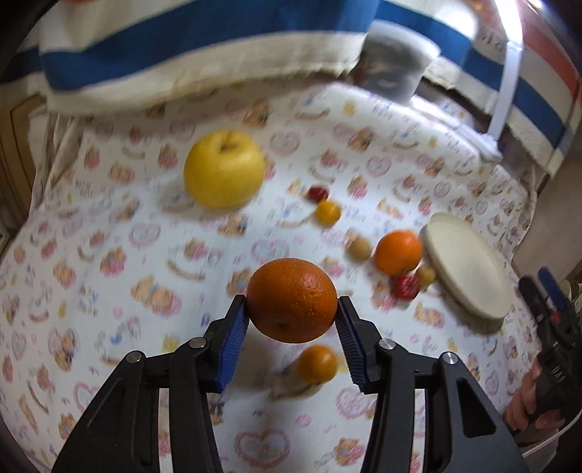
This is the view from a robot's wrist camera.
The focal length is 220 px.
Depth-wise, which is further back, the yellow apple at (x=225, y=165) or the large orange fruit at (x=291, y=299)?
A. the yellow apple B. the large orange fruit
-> A
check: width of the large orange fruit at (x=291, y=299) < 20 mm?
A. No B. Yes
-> A
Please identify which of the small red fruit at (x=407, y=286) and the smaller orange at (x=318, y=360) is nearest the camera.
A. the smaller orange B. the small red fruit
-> A
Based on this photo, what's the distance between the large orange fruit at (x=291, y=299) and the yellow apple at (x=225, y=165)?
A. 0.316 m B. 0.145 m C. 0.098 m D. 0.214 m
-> B
